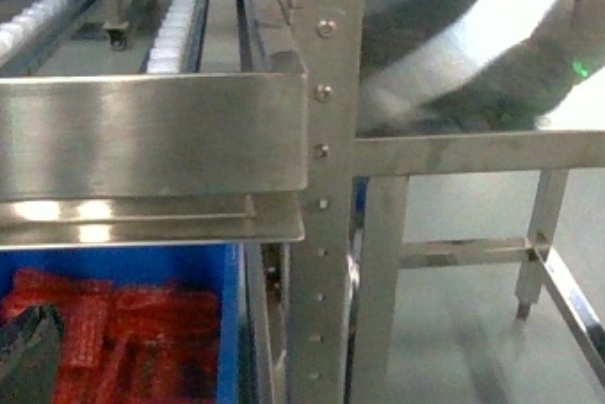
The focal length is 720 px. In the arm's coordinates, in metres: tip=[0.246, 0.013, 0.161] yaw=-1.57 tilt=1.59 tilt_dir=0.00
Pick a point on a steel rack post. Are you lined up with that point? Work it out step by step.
Steel rack post: pixel (330, 130)
Going straight down, the gripper lands: below the image
Gap right in the image ≈ 0.022 m
Gap up in the image ≈ 0.399 m
Image right, in the arm's axes = (cos(yaw), sin(yaw)) = (cos(-1.57), sin(-1.57)) = (0.001, -1.000)
Image up, in the arm's axes = (-sin(yaw), cos(yaw)) = (1.000, 0.001)
Move = gap right × image right + gap up × image up = 0.022 × (0.001, -1.000) + 0.399 × (1.000, 0.001) = (0.399, -0.022) m
Target = tip + move = (0.246, 0.013) + (0.399, -0.022) = (0.645, -0.009) m
Length of the move = √(0.399² + (-0.022)²) = 0.400 m
Lined up (within 0.02 m)? 0.400 ≥ 0.02, so no
